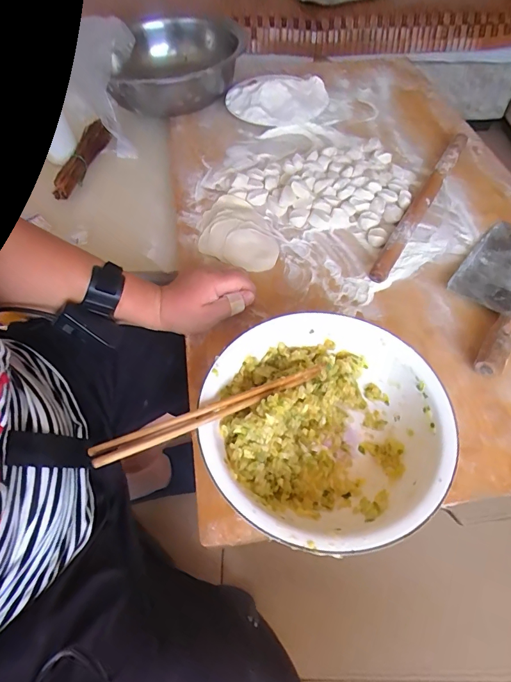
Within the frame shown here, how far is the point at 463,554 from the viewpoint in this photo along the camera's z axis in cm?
79.1

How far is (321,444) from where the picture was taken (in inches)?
16.41

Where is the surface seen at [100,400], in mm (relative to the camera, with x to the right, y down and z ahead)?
(-200, 77, 530)

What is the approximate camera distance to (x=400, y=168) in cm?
68.8

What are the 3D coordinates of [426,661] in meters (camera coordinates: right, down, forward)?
(0.315, 0.590, 0.754)

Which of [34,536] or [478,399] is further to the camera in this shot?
[478,399]

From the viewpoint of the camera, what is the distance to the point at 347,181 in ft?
2.136

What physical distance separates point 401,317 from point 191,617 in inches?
16.04

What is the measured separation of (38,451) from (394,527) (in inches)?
12.38

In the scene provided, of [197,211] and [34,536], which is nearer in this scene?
[34,536]

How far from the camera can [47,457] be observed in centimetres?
38.1

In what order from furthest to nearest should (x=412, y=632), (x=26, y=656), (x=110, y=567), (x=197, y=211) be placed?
(x=412, y=632)
(x=197, y=211)
(x=110, y=567)
(x=26, y=656)

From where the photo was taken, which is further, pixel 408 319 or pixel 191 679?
pixel 408 319

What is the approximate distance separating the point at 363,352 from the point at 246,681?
0.318 m

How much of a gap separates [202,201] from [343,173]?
0.773 ft

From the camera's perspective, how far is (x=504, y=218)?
61.6cm

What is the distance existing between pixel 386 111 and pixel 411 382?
65.1cm

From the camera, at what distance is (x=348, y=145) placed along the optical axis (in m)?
0.735

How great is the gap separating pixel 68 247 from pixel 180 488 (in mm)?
540

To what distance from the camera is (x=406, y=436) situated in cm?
39.7

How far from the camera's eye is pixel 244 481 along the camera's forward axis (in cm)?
36.8

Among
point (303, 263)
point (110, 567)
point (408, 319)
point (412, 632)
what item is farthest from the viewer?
point (412, 632)

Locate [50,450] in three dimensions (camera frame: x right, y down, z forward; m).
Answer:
(-0.193, 0.103, 0.386)
